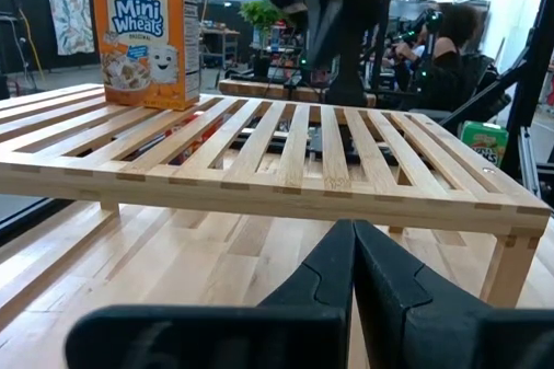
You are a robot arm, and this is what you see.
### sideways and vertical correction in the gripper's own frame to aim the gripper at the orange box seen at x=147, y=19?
Left 15.8 centimetres, up 7.8 centimetres

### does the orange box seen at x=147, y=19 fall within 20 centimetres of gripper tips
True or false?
False

